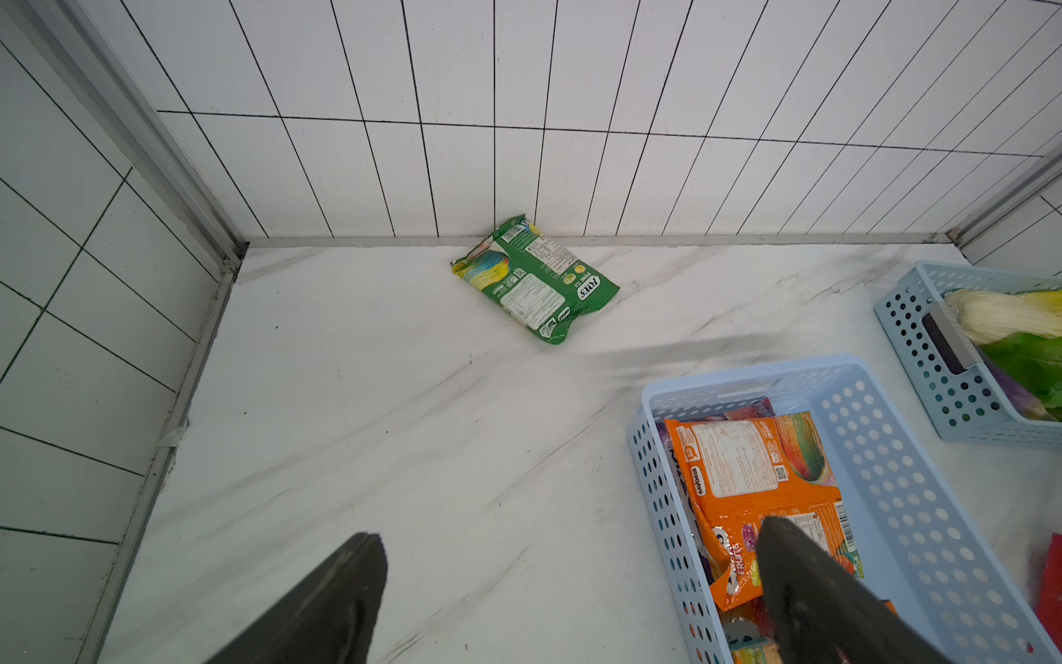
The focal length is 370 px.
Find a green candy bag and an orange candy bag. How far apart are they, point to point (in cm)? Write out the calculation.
Green candy bag: at (518, 266), depth ≈ 46.7 cm
Orange candy bag: at (758, 471), depth ≈ 32.1 cm
Difference across the image ≈ 28.9 cm
Depth difference = 46.7 - 32.1 = 14.6 cm
Distance = sqrt(difference across the image^2 + depth difference^2) = sqrt(28.9^2 + 14.6^2) = 32.4 cm
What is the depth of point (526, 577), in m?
0.319
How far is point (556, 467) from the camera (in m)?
0.369
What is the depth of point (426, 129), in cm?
40.4
